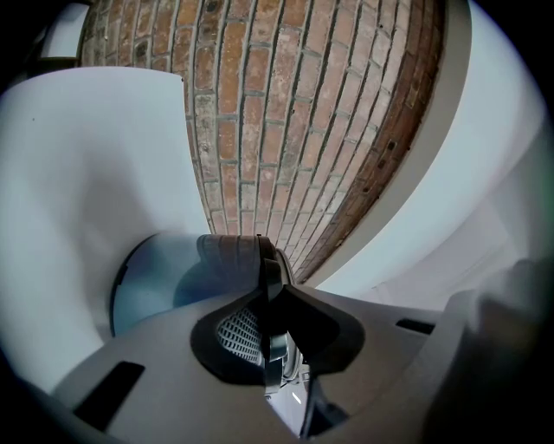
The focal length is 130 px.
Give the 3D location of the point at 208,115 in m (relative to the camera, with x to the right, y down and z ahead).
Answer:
(-0.160, -0.258, 0.248)

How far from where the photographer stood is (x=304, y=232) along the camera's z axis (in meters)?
0.620

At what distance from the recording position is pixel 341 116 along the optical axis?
275 mm

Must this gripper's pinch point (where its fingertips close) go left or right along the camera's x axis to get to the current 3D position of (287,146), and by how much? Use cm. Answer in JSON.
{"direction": "right", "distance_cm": 3.1}

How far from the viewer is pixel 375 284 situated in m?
1.469

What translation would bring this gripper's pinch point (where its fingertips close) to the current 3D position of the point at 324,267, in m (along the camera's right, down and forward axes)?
(0.340, 0.265, 0.735)

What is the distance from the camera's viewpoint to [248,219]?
1.689 feet

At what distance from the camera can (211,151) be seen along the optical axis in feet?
1.031

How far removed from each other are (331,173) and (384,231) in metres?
0.331

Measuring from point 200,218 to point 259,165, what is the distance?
0.265 metres

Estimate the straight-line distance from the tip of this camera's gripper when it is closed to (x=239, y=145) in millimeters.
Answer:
343

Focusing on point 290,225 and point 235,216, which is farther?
point 290,225

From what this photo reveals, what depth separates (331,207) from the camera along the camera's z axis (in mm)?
518

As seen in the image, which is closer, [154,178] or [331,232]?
[154,178]

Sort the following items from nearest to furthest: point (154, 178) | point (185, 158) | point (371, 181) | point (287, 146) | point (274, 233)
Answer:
point (154, 178)
point (185, 158)
point (287, 146)
point (371, 181)
point (274, 233)

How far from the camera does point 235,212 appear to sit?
19.02 inches

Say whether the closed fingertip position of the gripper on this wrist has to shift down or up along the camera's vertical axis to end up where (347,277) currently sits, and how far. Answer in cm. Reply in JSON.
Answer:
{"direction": "down", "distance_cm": 34.9}

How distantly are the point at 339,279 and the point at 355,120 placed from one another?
0.940 m

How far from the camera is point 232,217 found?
0.498 m

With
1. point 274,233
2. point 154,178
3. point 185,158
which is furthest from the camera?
point 274,233

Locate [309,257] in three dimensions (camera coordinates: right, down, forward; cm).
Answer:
(23.1, 23.1, 81.6)

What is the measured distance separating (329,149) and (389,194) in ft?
1.012

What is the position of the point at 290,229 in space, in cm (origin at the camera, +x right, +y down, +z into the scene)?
(7.5, 3.6, 59.0)

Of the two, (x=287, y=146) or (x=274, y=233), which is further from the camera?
(x=274, y=233)

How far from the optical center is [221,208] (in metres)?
0.460

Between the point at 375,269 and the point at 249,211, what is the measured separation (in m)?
1.029

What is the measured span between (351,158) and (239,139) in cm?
34.7
